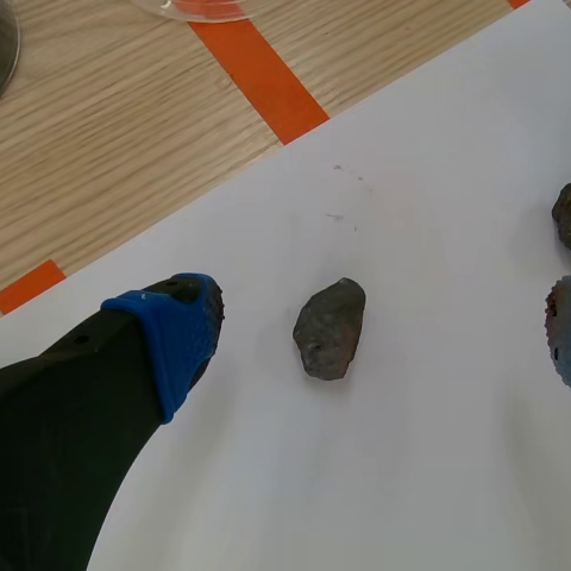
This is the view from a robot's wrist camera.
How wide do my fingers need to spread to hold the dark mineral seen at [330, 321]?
Close to 0.7 in.
